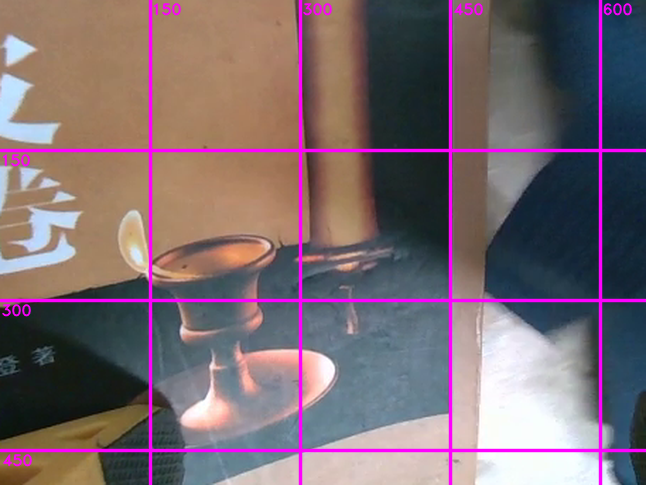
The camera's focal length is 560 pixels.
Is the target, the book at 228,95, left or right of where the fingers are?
Left.
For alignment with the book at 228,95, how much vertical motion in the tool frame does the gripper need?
Up: 5.3 cm.
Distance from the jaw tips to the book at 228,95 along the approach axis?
1.2 cm.
